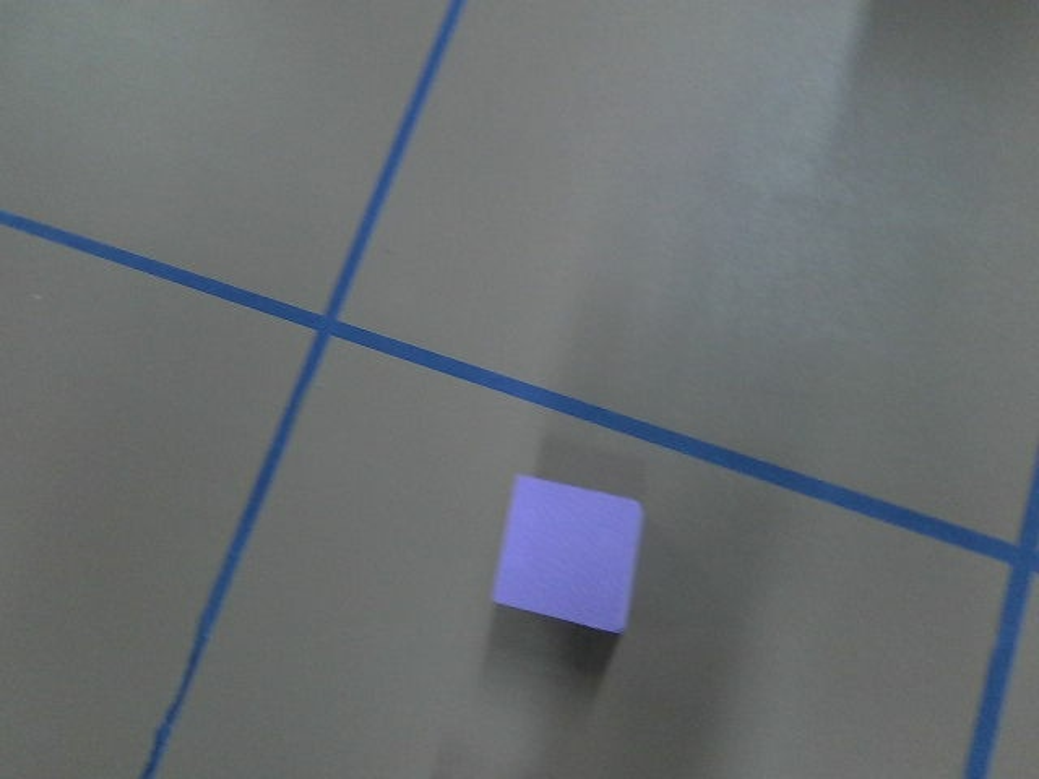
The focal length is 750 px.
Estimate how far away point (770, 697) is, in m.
0.375
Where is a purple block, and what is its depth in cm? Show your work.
Location: (572, 536)
Opposite edges: (503, 539), (633, 568)
Apparent size = sqrt((633 - 503)^2 + (568 - 539)^2) = 133 px
True size ≈ 6.2 cm
Depth = focal length * true size / apparent size = 750 * 6.2 / 133 = 35.0 cm
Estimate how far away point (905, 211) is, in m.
0.417
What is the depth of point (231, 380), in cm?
46.5
